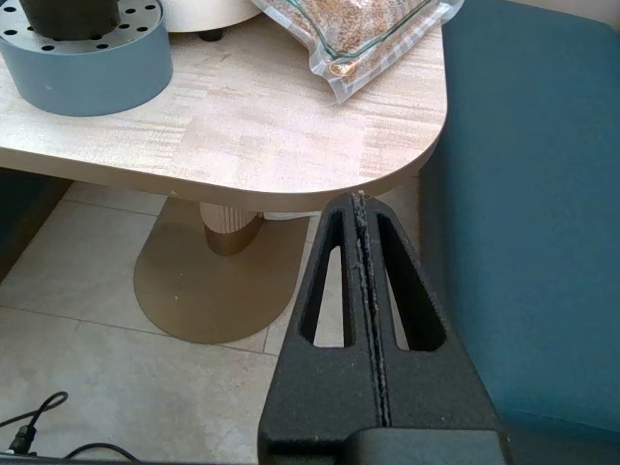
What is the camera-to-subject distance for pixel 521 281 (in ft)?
2.191

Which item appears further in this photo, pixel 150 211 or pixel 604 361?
pixel 150 211

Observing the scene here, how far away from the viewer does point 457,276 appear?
698 mm

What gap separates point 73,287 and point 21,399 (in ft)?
0.835

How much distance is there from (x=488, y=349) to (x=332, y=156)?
39.9 centimetres

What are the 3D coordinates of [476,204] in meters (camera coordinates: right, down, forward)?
(0.279, -0.047, 0.761)

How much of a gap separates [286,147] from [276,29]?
0.172m

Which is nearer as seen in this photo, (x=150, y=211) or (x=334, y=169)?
(x=334, y=169)

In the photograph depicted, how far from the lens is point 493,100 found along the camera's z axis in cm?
95.8

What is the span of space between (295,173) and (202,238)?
34.76 inches

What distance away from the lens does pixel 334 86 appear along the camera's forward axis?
36.4 centimetres

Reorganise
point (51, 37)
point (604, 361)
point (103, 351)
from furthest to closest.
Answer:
1. point (103, 351)
2. point (604, 361)
3. point (51, 37)

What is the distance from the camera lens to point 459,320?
0.649m

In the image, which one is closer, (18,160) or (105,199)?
(18,160)

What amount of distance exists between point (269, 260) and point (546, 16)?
39.55 inches

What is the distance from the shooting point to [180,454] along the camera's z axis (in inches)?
33.87

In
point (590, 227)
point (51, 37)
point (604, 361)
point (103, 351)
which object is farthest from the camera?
point (103, 351)

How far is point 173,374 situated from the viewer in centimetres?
94.2

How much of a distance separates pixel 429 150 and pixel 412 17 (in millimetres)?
148

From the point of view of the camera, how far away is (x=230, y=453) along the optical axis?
866 millimetres

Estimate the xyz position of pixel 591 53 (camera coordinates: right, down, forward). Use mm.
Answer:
(701, -446, 1117)

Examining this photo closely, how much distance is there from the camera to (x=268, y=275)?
3.648 ft

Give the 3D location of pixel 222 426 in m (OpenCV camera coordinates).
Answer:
(-0.171, 0.379, 0.892)
